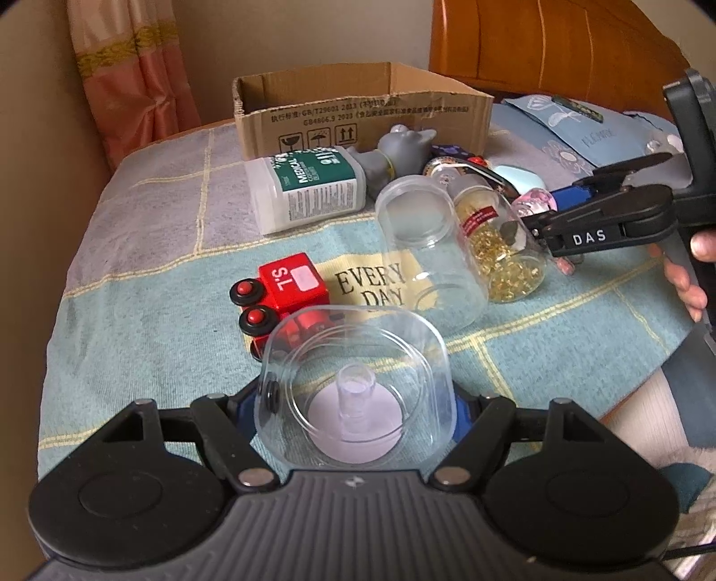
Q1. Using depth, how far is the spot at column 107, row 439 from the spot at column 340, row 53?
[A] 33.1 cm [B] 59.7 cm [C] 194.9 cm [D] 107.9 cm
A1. D

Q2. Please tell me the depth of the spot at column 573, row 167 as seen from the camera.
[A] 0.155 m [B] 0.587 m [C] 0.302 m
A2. B

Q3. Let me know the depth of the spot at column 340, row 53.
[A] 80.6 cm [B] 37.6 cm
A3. A

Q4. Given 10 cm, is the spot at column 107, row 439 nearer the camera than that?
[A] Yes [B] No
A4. A

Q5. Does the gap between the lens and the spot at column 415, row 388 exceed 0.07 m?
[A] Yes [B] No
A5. A

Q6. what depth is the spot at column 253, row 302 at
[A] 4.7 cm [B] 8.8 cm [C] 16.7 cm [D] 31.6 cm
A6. C

